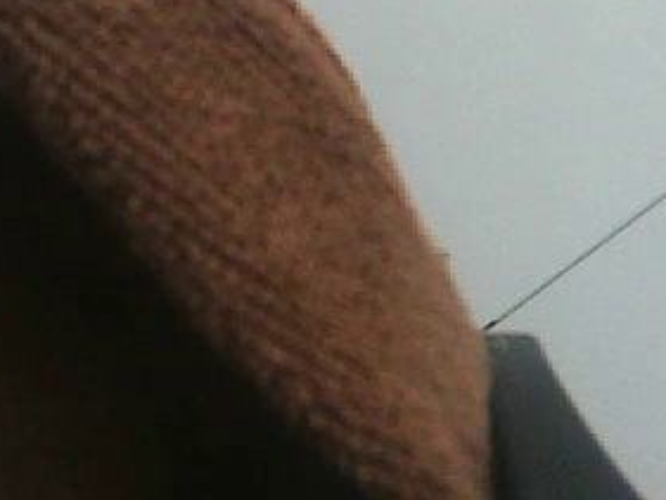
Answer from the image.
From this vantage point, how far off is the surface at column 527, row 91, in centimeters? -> 61.7 centimeters
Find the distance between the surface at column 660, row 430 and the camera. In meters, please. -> 0.661 meters
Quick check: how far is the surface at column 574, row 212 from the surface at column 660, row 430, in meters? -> 0.133 meters
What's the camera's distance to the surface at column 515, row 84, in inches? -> 24.3 inches
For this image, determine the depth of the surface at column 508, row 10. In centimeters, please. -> 60.4 centimeters
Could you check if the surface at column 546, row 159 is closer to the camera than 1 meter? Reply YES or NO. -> YES
